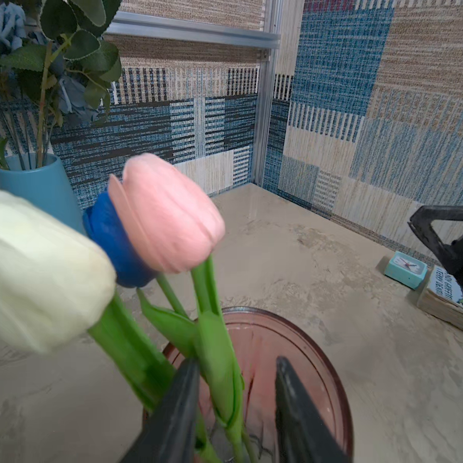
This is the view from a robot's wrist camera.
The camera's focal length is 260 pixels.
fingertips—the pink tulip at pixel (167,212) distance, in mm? About 59 millimetres.
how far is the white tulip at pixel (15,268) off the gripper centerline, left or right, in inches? 2.0 inches left.
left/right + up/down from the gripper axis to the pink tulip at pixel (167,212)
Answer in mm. 22 millimetres left and 50 millimetres up.
